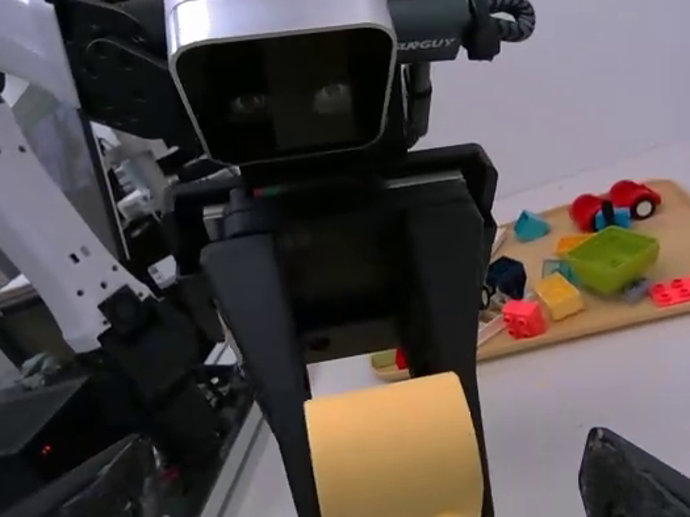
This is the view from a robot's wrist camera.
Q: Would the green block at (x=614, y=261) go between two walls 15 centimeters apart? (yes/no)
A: Yes
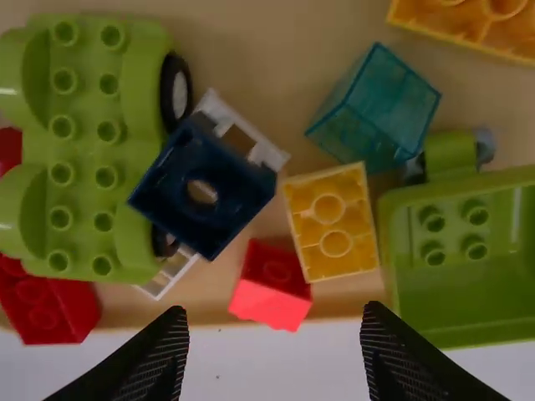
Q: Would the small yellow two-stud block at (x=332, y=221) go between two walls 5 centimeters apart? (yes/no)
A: Yes
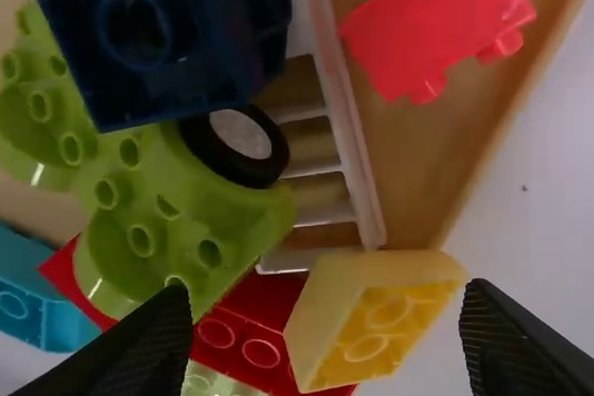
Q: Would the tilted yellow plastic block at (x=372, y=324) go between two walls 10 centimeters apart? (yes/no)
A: Yes
